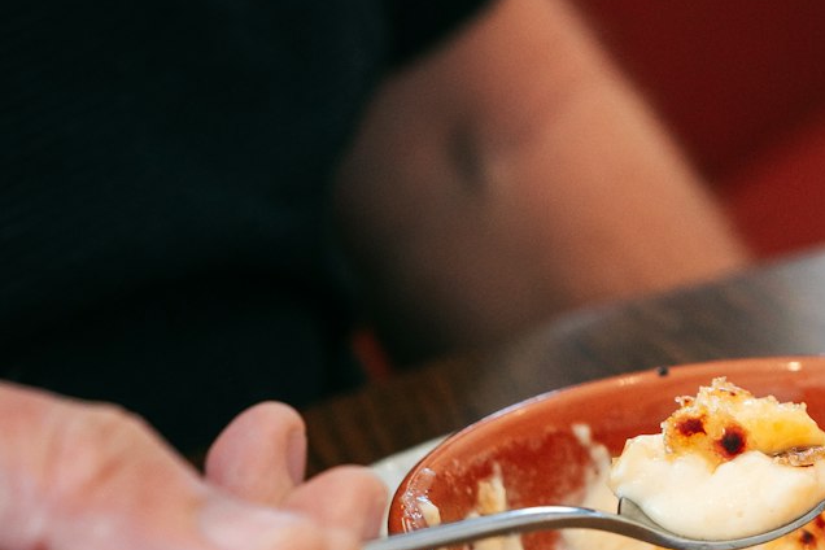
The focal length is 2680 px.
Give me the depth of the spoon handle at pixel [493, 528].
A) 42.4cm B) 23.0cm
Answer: A
